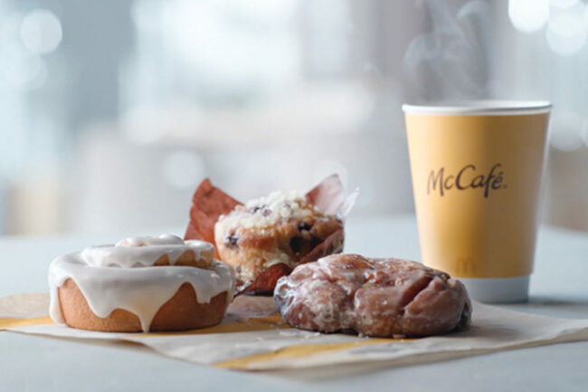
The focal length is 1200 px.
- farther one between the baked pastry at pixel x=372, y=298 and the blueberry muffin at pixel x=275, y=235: The blueberry muffin
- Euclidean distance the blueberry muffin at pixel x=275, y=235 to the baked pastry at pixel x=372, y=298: 14.7 cm
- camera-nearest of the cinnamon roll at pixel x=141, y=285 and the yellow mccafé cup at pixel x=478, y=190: The cinnamon roll
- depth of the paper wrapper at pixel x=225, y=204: 82.8 cm
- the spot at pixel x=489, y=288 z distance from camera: 71.4 cm
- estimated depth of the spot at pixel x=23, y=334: 62.8 cm
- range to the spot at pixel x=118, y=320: 62.2 cm
